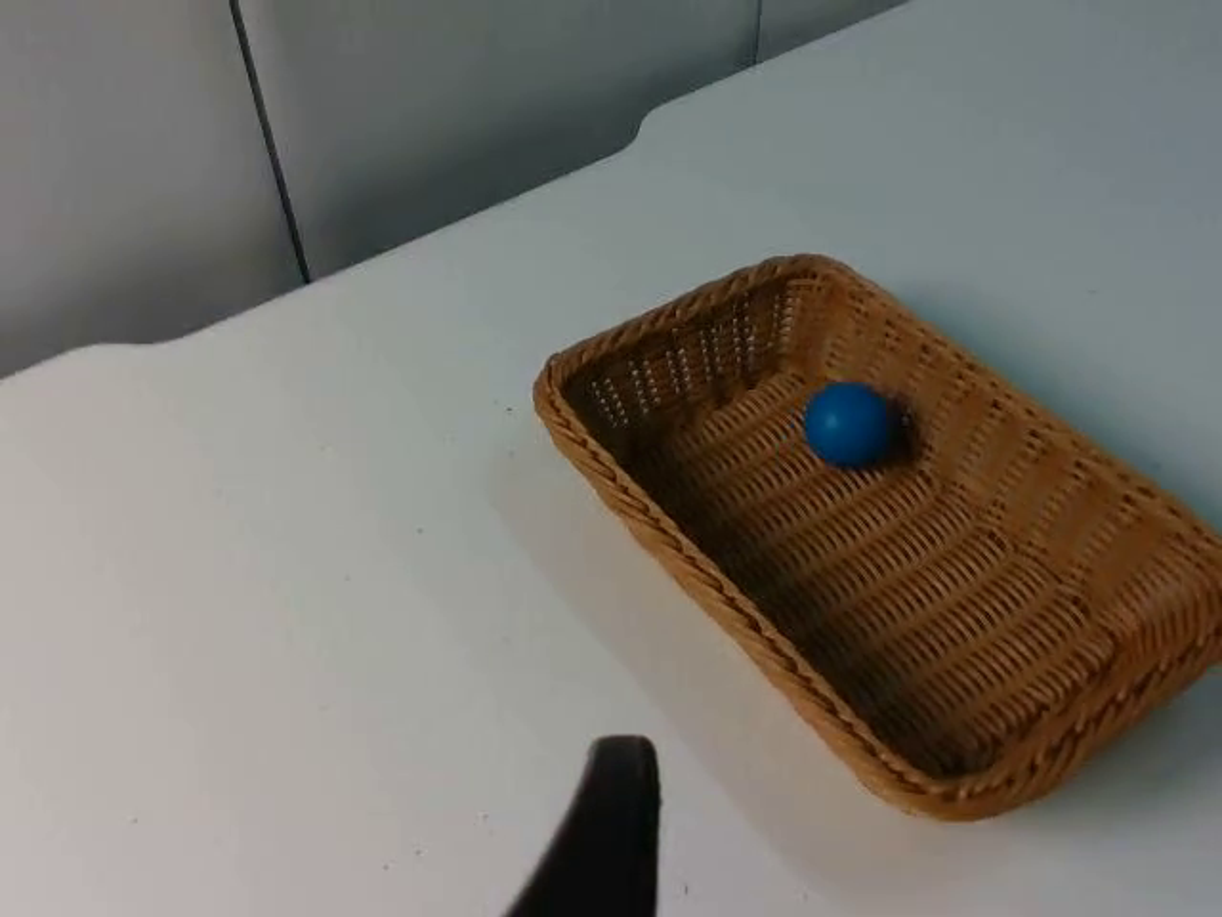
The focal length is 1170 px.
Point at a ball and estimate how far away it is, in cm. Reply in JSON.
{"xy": [850, 423], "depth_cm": 59.5}
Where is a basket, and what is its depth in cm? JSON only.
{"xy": [673, 541], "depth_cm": 52.4}
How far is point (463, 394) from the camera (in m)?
0.67
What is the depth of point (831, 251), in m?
0.75
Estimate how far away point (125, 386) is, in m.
0.68
